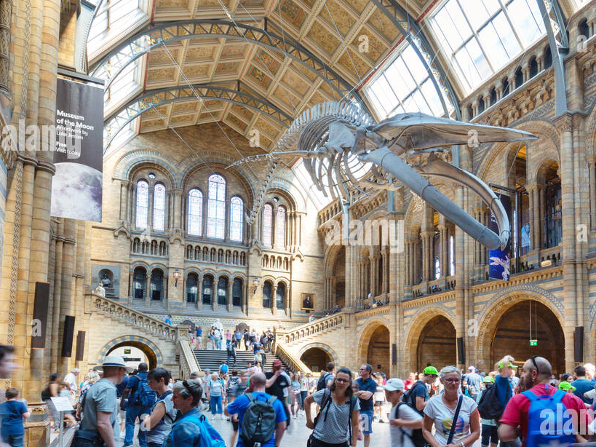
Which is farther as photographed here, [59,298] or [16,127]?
[59,298]

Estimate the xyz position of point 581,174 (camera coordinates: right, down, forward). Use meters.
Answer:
(8.77, -1.54, 17.11)

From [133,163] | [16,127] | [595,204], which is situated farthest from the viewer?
[133,163]

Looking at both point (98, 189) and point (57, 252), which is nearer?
point (98, 189)

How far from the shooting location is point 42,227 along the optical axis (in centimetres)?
1119

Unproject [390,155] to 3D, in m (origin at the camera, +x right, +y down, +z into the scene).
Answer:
(1.65, -1.20, 10.22)

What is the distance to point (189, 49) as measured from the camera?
2942cm

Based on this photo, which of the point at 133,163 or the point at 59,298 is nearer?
the point at 59,298

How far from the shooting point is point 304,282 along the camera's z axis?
125ft

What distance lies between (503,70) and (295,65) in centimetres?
1214

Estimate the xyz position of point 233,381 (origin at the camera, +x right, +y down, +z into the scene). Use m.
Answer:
(-1.84, 4.55, 16.54)

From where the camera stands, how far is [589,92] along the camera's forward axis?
17.5 meters

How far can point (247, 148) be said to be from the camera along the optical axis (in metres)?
38.7

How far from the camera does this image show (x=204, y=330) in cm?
3315

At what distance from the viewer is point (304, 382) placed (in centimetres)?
1959

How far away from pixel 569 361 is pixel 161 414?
14.6m

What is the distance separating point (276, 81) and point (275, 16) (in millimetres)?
4317

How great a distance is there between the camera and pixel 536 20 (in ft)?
63.5

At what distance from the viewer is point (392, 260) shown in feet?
92.0

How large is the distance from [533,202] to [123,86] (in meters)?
20.4

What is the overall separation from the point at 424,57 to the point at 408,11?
1899 millimetres

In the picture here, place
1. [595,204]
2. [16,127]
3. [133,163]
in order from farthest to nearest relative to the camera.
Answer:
1. [133,163]
2. [595,204]
3. [16,127]

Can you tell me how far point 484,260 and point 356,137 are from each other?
12.6 meters
